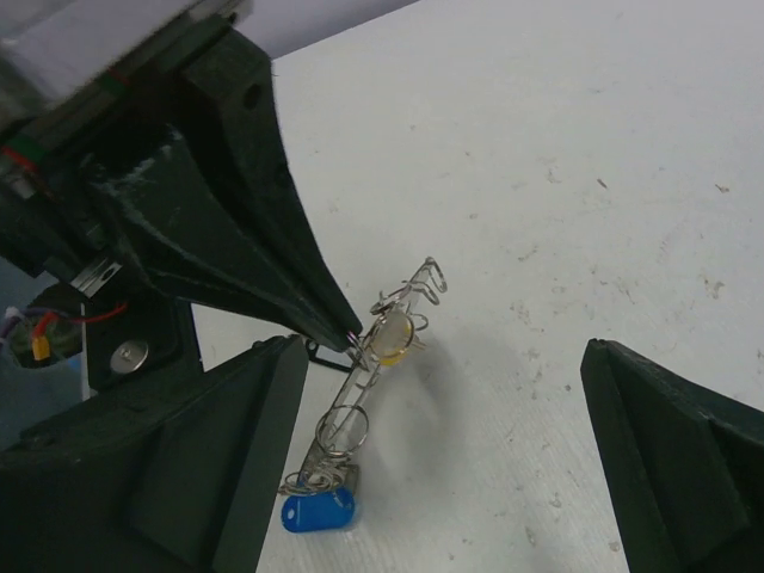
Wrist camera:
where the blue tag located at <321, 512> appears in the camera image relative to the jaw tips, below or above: below
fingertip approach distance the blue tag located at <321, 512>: 0.9 centimetres
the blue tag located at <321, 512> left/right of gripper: left
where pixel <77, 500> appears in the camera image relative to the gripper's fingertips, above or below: below
